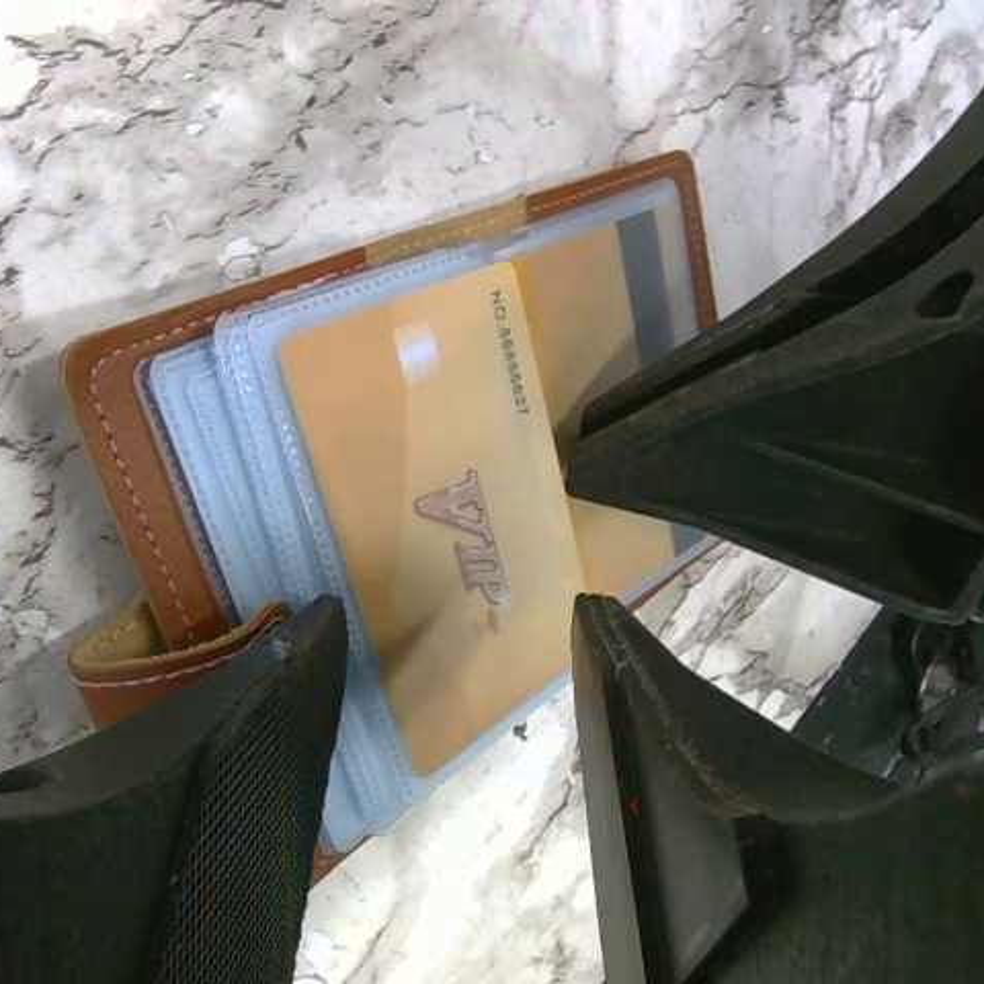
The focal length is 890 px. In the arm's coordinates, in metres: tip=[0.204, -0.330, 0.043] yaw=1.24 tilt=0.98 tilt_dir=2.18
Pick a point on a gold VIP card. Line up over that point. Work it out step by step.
Gold VIP card: at (445, 523)
Where the gripper would land: (407, 597)
Offset right in the picture ~ 0.009 m
Offset up in the picture ~ 0.011 m
Picture right, in the arm's axes = (cos(yaw), sin(yaw)) = (cos(1.24), sin(1.24)) = (0.325, 0.946)
Picture up, in the arm's axes = (-sin(yaw), cos(yaw)) = (-0.946, 0.325)
Move = offset right * picture right + offset up * picture up = 0.009 * (0.325, 0.946) + 0.011 * (-0.946, 0.325) = (-0.007, 0.012) m
Target = tip + move = (0.204, -0.330) + (-0.007, 0.012) = (0.197, -0.318) m
Distance to move = sqrt((-0.007)**2 + 0.012**2) = 0.014 m
Lined up before the move (within 0.02 m)? 0.014 < 0.02, so yes
